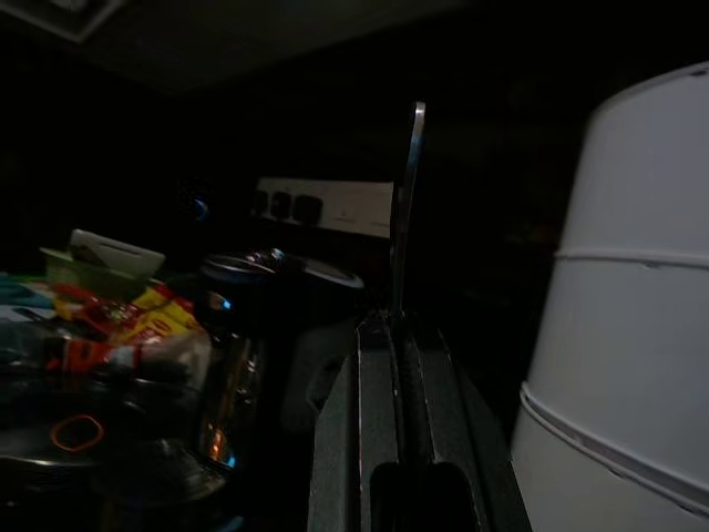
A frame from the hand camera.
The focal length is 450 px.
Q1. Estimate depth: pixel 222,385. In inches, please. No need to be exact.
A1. about 17 inches

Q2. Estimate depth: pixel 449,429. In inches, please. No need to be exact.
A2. about 3 inches

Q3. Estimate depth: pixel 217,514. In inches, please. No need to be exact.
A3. about 16 inches

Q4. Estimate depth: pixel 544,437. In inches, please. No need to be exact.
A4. about 11 inches

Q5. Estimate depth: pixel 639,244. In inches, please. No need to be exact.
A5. about 10 inches

